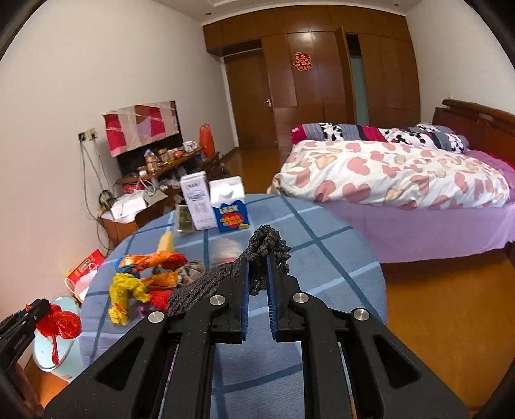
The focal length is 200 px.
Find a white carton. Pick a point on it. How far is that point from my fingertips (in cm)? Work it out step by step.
Where the fingertips would meet: at (256, 266), depth ~ 12.9 cm
White carton: at (193, 185), depth ~ 40.9 cm
Forward = object depth - fingertip depth = 40.9 - 12.9 = 28.0 cm
Right of the fingertips ~ -13.1 cm
Down from the fingertips ~ -9.3 cm
Total distance = sqrt(forward**2 + right**2 + down**2) = sqrt(28.0**2 + (-13.1)**2 + (-9.3)**2) = 32.3 cm
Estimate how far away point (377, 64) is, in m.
2.095
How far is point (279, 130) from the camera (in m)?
3.226
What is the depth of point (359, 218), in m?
0.723
